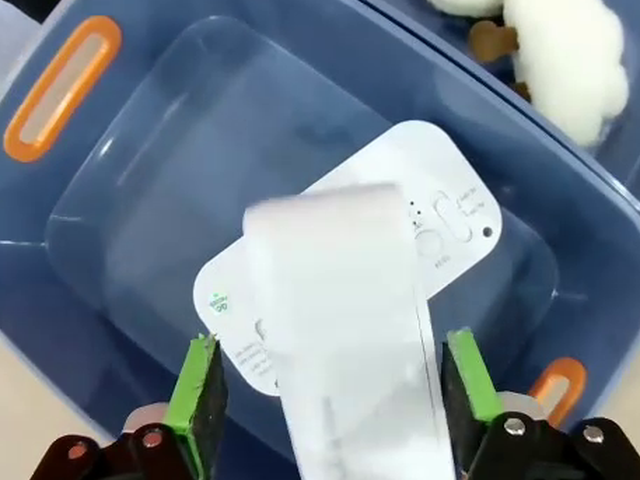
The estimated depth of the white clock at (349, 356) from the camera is 17.5 centimeters.
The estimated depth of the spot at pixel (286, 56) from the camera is 27.1 centimeters.
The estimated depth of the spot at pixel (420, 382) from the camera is 17.3 centimeters.
